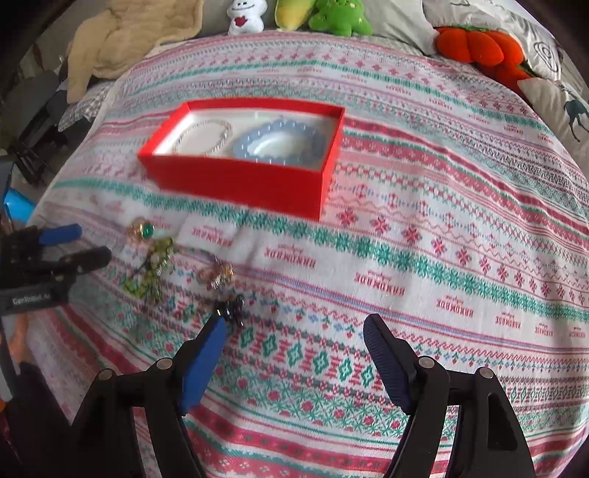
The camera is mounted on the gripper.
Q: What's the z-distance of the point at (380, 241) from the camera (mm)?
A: ~167mm
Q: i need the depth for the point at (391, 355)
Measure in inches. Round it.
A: ~3in
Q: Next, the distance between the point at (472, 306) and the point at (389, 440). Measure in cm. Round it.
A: ~12cm
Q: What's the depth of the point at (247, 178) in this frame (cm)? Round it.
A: ~15cm
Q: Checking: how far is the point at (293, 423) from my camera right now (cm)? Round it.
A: ~11cm
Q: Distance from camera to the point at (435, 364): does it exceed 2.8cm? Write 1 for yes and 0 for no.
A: 1
